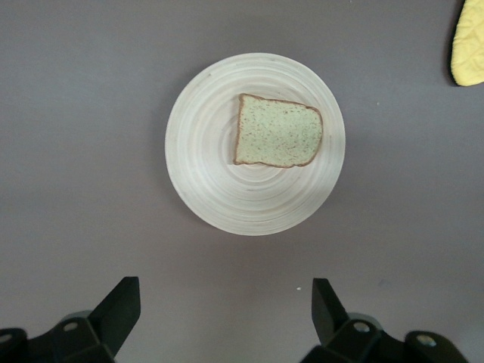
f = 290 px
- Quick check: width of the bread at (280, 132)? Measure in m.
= 0.142
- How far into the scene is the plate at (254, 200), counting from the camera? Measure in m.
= 0.528
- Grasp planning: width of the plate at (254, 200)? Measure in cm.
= 30.3
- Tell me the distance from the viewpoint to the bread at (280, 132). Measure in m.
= 0.488
